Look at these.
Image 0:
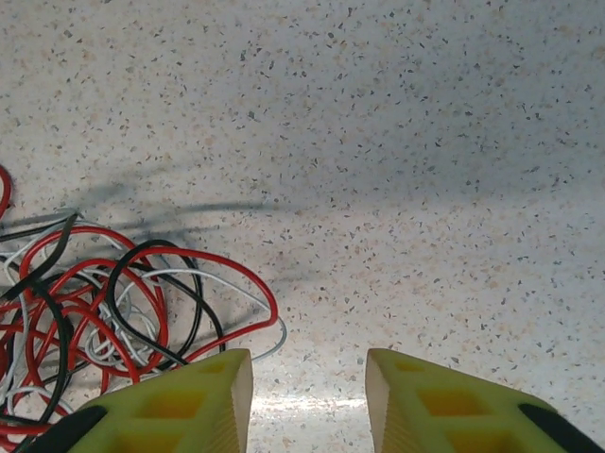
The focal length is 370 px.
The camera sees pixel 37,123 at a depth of 203 mm.
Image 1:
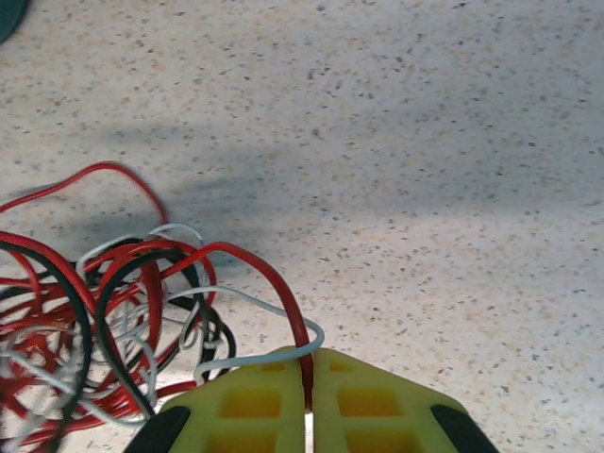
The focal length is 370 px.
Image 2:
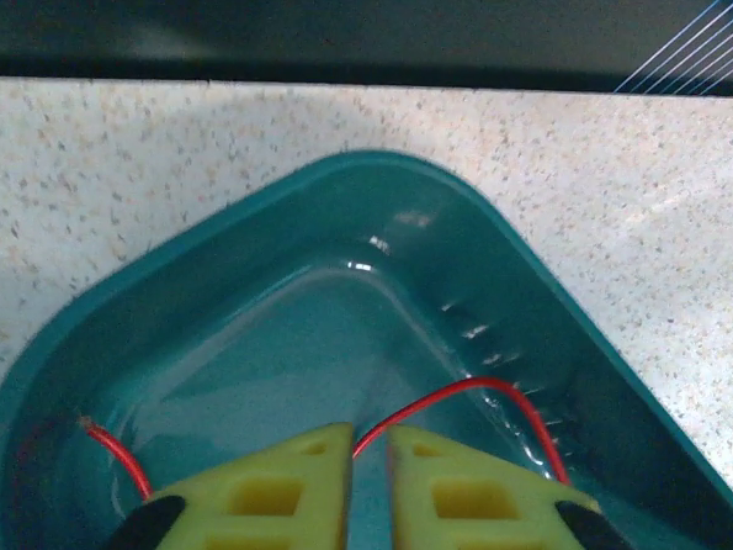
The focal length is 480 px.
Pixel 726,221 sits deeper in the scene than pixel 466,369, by 130 mm.
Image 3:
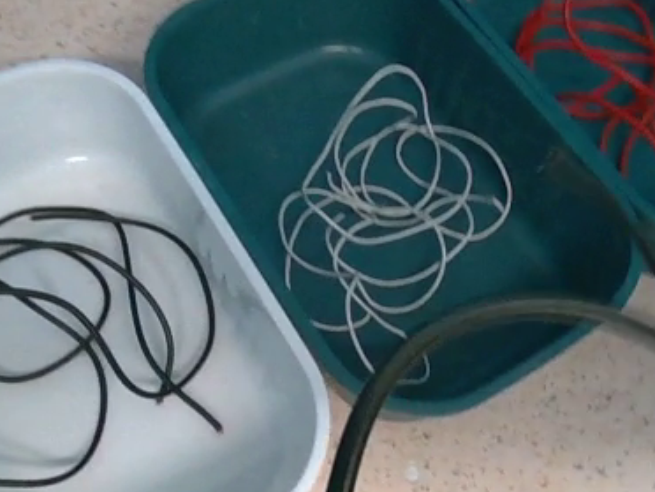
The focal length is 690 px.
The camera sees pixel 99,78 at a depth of 332 mm.
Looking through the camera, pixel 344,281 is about 358 mm away.
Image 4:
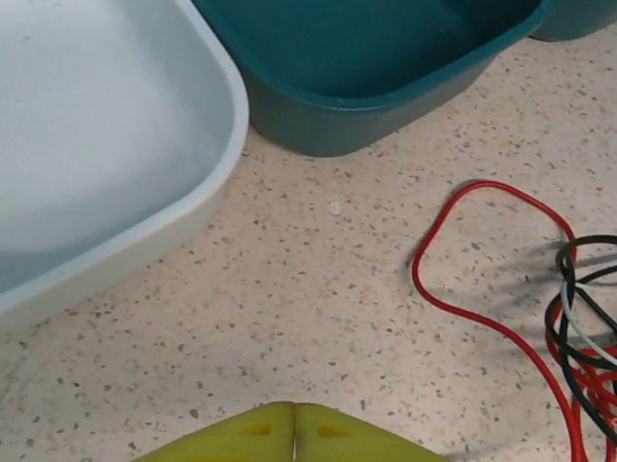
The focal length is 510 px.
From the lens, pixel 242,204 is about 250 mm away.
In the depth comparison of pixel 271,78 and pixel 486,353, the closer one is pixel 271,78.
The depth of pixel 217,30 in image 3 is 374 mm.
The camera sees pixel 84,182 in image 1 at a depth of 208 mm.
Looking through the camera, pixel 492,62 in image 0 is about 189 mm away.
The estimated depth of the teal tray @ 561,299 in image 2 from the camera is 164 mm.
